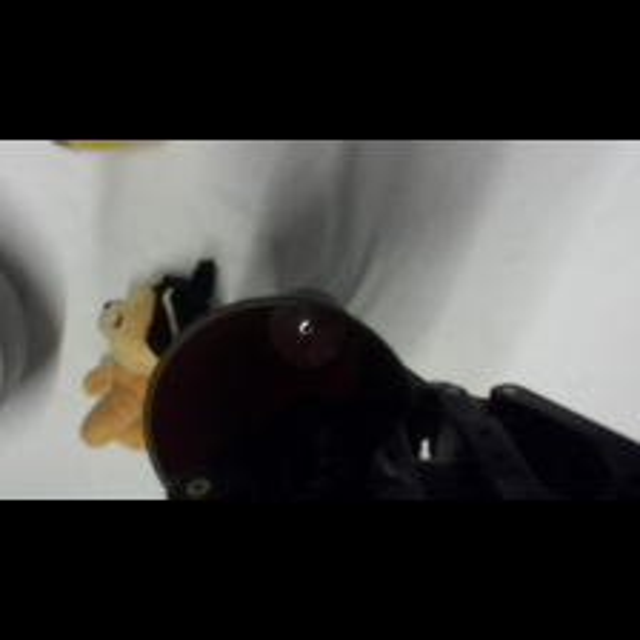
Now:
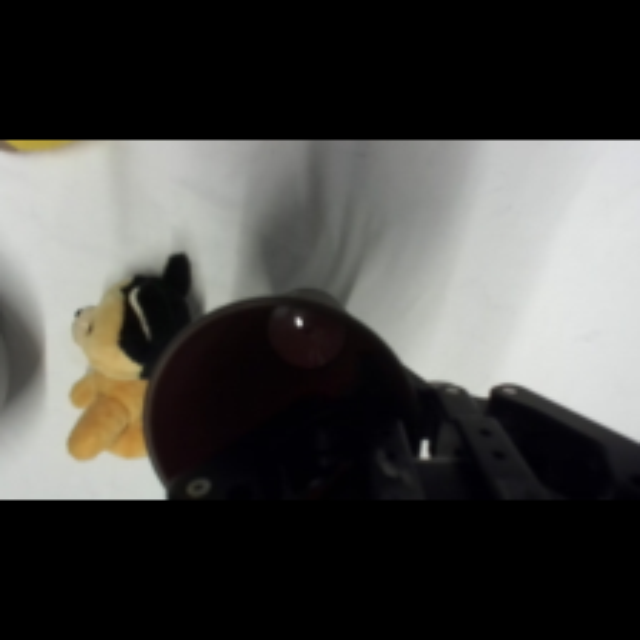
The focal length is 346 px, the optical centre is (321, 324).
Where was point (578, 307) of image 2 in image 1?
[573, 350]
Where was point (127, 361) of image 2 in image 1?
[150, 356]
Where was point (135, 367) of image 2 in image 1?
[156, 362]
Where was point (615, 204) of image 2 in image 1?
[615, 259]
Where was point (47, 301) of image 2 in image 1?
[73, 289]
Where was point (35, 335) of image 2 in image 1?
[57, 321]
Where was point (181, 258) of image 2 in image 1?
[209, 264]
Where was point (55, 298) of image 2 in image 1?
[82, 287]
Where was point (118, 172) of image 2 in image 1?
[161, 177]
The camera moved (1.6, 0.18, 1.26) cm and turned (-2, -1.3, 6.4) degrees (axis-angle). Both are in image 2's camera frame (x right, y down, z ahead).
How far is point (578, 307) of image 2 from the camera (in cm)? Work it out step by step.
In image 1: (573, 350)
Lens distortion: small
Without the rotation = (573, 350) rotated by (2, 1.3, -6.4) degrees = (586, 309)
Parallax in x = 586 − 578 = 8 px, too small to triangulate
Depth ≈ 30.1 cm
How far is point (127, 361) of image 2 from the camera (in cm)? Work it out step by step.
In image 1: (150, 356)
Lens distortion: small
Without the rotation = (150, 356) rotated by (2, 1.3, -6.4) degrees = (164, 362)
Parallax in x = 164 − 127 = 37 px
Pixels from centre = 164 − 321 = -157 px
Depth = (focal length × move right − pixels from centre × move ahead) ÷ parallax = (346 × 1.6 − (-157) × 1.26) ÷ 37 = (553.6 − (-197.82)) ÷ 37 = 751.42 ÷ 37 = 20.3 cm
